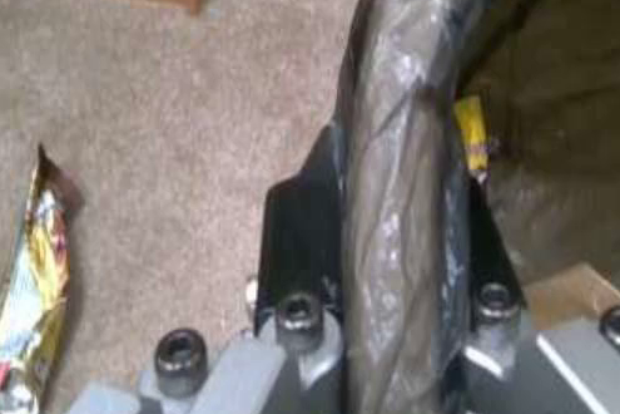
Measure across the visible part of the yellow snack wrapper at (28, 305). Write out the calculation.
Real span ≈ 6.1 cm
Endpoints: (1, 297), (65, 316)
Span in pixels = √((65 - 1)² + (316 - 297)²) = 67 px
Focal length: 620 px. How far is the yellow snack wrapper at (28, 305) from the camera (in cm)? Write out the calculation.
Distance from the camera = focal length × real span / span in pixels = 620 × 6.1 / 67 = 56.4 cm
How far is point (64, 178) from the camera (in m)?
0.642
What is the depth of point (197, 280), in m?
0.577
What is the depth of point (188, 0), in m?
0.796
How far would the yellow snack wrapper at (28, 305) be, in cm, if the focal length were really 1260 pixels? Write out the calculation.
Distance from the camera = focal length × real span / span in pixels = 1260 × 6.1 / 67 = 114.7 cm
